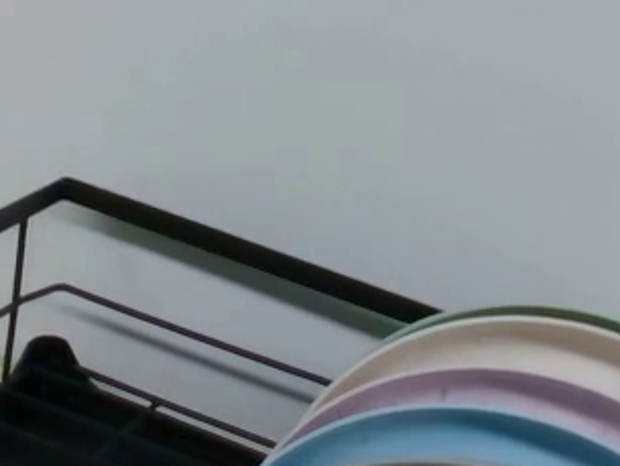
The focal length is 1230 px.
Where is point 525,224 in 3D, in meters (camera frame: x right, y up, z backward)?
(0.091, 0.003, -0.524)

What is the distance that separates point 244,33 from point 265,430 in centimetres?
20.0

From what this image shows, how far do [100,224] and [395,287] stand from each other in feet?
0.486

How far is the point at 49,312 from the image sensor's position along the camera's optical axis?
2.041 feet

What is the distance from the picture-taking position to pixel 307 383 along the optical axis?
23.45 inches

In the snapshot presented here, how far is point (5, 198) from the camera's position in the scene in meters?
0.610

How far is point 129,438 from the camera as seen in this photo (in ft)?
1.864

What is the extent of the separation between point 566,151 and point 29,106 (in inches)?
9.88

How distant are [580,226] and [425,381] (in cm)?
22.2

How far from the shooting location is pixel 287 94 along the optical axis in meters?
0.536

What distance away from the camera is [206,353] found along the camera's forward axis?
0.605m

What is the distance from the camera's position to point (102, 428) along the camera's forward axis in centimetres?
56.9

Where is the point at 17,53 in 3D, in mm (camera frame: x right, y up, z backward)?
(-136, 83, -573)

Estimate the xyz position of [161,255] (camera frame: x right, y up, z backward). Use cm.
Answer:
(-7.1, -1.1, -59.1)

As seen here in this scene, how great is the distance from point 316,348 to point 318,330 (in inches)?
0.41

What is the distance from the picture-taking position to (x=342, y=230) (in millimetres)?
554

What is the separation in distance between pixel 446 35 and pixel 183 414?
22.5 centimetres

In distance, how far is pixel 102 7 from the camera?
549mm
